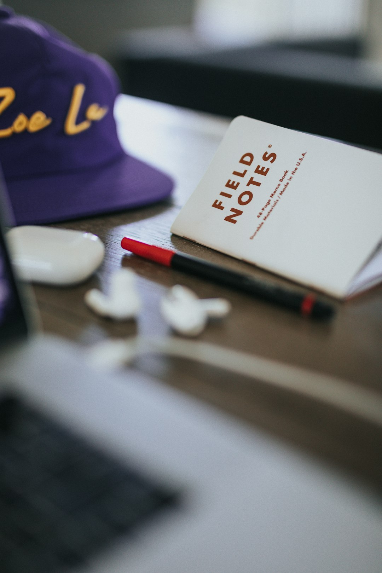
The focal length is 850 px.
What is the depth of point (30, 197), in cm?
61.7
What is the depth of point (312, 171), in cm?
53.8
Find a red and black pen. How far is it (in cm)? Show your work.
Location: (231, 279)
Edge pixels: (121, 242), (332, 314)
Apparent size = sqrt((332 - 121)^2 + (314 - 242)^2) = 223 px
True size: about 13.5 cm
Depth = focal length * true size / apparent size = 850 * 13.5 / 223 = 51.5 cm
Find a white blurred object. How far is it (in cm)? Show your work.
Location: (54, 254)
Edge pixels: (10, 248), (102, 259)
Apparent size = sqrt((102 - 10)^2 + (259 - 248)^2) = 93 px
True size: about 5.6 cm
Depth = focal length * true size / apparent size = 850 * 5.6 / 93 = 51.2 cm
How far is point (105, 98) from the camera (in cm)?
69.9
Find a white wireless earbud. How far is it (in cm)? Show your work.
Location: (191, 310)
Edge pixels: (160, 308), (228, 312)
Apparent size = sqrt((228 - 160)^2 + (312 - 308)^2) = 68 px
True size: about 3.8 cm
Depth = focal length * true size / apparent size = 850 * 3.8 / 68 = 47.5 cm
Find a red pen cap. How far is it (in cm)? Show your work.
Location: (148, 251)
Edge pixels: (121, 241), (171, 258)
Apparent size = sqrt((171 - 121)^2 + (258 - 241)^2) = 53 px
True size: about 3.4 cm
Depth = focal length * true size / apparent size = 850 * 3.4 / 53 = 54.5 cm
